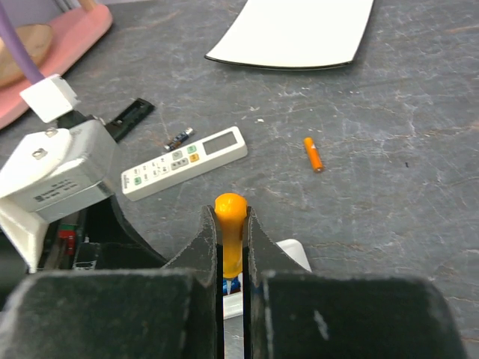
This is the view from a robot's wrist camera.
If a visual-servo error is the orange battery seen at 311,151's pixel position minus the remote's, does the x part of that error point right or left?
right
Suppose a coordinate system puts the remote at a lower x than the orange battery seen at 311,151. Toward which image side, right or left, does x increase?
right
